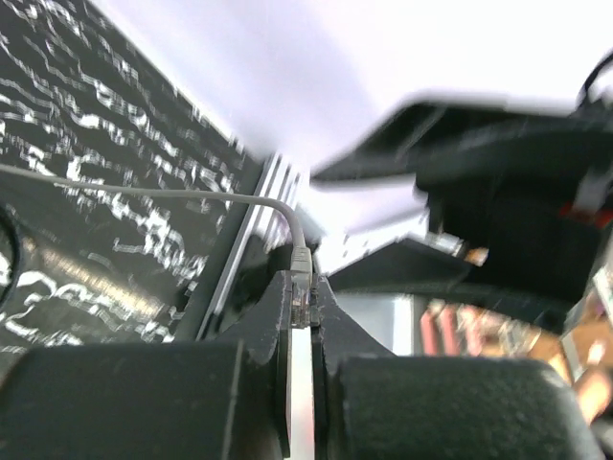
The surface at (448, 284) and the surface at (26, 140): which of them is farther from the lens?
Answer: the surface at (26, 140)
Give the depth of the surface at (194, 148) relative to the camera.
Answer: 24.3 inches
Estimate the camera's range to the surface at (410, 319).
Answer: 40.8 inches
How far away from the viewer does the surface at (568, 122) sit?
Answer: 5.7 inches
